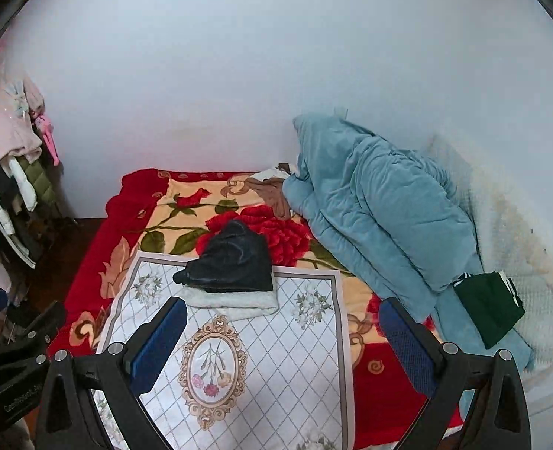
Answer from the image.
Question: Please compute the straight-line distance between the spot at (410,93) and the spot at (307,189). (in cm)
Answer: roughly 100.2 cm

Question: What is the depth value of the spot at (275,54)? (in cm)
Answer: About 105.6 cm from the camera.

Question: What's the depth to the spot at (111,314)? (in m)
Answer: Somewhere near 0.739 m.

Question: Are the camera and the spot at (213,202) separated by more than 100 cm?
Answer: Yes

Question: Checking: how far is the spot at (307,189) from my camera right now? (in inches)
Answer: That's 49.9 in.

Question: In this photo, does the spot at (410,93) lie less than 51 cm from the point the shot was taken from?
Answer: No

